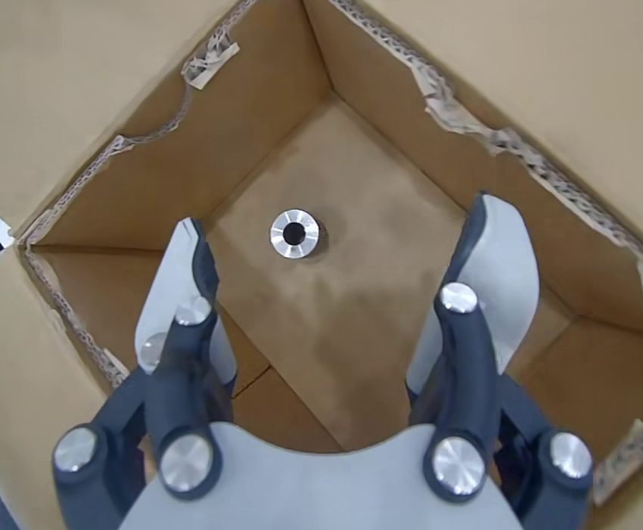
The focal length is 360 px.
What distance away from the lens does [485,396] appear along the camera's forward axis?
0.07m

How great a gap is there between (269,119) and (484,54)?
0.600 feet

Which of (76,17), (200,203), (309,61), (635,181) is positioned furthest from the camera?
(200,203)

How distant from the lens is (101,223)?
0.24 m

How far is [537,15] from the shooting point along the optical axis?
0.464ft

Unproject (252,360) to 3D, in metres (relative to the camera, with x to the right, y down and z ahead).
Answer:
(-0.060, 0.078, 0.320)

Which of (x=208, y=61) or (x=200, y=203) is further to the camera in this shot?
(x=200, y=203)

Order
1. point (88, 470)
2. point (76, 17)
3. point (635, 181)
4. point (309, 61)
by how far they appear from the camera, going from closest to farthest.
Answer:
point (88, 470), point (635, 181), point (76, 17), point (309, 61)

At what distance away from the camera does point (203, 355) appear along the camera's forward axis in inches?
3.47

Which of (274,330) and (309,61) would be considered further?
(274,330)

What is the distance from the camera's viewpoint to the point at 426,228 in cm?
30.6

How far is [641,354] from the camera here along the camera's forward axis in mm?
190

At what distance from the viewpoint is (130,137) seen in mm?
203

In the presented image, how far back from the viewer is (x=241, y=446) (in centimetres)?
6.7

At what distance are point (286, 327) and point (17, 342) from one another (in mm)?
187

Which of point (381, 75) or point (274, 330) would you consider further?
point (274, 330)

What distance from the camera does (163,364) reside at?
85 millimetres

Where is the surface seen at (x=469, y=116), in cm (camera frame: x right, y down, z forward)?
(7.2, -7.4, 16.6)

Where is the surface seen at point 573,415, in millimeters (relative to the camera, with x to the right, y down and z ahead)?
(143, 87, 205)

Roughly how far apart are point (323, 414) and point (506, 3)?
320mm

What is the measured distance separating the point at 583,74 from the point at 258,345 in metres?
0.31

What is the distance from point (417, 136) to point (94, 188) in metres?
0.21
